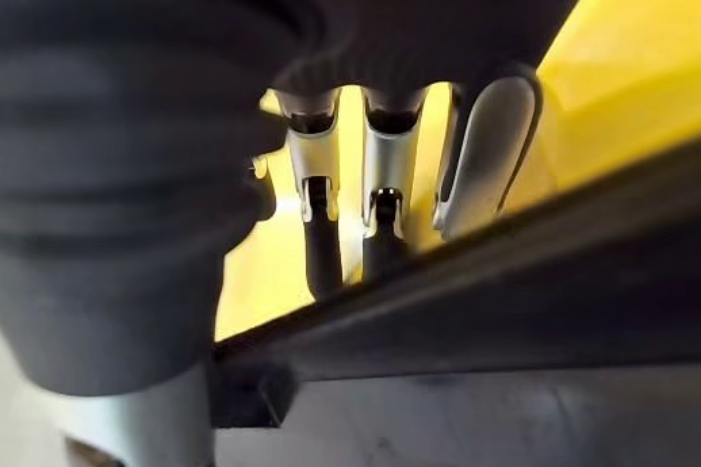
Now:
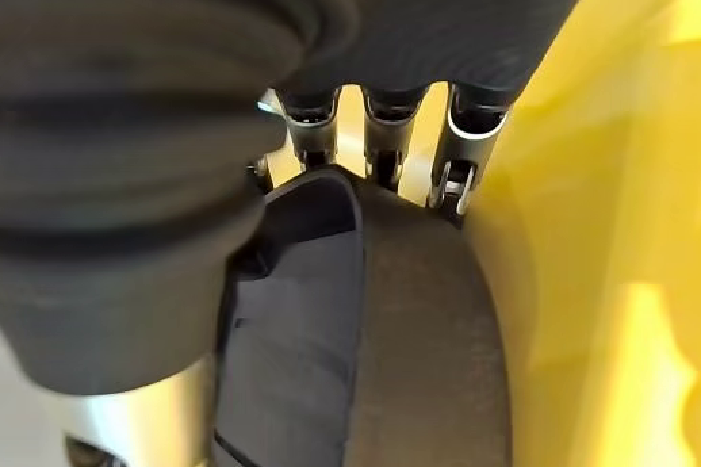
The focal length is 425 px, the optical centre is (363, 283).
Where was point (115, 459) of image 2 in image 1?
on the gripper
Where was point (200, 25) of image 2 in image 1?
on the gripper
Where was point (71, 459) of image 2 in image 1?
on the gripper
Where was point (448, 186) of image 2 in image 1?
moved
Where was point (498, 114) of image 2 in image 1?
on the gripper
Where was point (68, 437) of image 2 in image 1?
on the gripper
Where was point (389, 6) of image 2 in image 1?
on the gripper
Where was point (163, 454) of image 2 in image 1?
on the gripper
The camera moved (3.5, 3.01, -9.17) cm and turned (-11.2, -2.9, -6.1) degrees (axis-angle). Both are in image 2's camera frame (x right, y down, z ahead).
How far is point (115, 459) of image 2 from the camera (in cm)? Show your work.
Same point in image 1: it moves with the camera, so can't triangulate
Depth ≈ 6.7 cm
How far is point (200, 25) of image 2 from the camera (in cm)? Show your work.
Same point in image 1: it moves with the camera, so can't triangulate
Depth ≈ 4.6 cm
